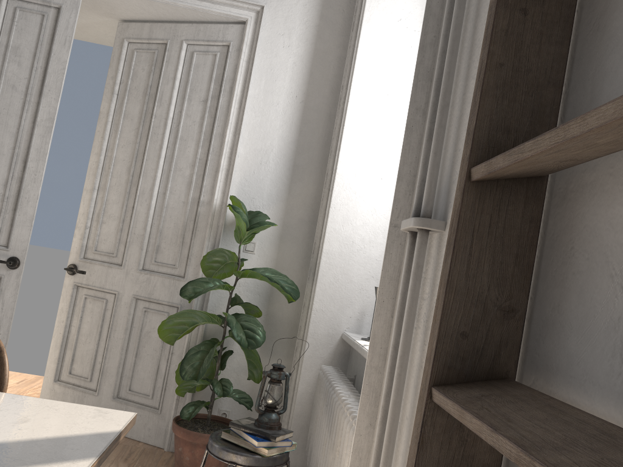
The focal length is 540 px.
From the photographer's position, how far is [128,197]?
372 centimetres

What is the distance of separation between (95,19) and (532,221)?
4171 millimetres

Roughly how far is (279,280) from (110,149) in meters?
1.69

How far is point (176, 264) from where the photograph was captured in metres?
3.53

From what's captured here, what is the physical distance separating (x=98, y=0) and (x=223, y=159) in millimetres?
1429

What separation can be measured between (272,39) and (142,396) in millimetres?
2493

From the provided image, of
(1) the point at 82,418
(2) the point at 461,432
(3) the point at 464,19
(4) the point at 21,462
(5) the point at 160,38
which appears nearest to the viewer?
(2) the point at 461,432

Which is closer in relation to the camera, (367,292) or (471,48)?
(471,48)

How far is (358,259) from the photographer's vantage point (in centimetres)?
318

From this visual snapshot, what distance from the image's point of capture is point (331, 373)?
2.80 meters

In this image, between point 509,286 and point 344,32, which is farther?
point 344,32

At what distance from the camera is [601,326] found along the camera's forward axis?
507 millimetres

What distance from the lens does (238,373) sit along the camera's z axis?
3.44m

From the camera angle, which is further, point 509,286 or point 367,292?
point 367,292

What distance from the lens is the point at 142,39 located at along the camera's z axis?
3824 millimetres

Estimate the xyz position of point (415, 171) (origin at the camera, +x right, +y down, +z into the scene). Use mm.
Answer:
(249, -161, 1293)

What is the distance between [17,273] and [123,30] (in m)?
1.86

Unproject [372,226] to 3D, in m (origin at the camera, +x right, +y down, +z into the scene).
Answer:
(0.36, -0.07, 3.20)

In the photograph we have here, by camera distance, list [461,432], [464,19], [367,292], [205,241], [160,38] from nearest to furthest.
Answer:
[461,432] < [464,19] < [367,292] < [205,241] < [160,38]

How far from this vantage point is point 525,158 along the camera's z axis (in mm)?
498

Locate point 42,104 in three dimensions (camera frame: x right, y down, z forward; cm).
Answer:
(-172, -85, 344)

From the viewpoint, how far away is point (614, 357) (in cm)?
48

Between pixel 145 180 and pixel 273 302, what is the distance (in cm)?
121
